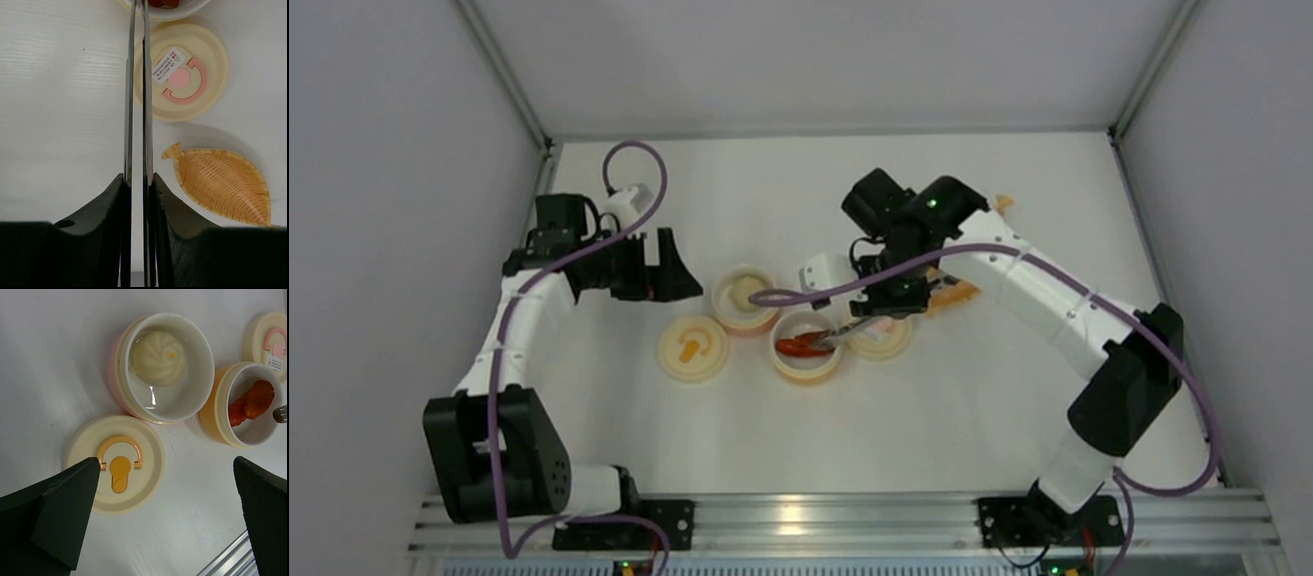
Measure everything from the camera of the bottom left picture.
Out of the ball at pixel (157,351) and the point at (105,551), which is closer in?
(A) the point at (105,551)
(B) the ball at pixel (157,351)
(B)
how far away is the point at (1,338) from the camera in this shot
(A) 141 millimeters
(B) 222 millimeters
(B)
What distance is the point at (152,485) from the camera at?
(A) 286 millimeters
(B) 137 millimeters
(A)
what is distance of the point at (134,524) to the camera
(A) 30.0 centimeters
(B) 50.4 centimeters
(A)
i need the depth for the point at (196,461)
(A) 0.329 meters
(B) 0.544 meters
(A)
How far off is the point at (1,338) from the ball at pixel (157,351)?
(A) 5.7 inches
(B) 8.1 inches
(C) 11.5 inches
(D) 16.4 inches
(A)
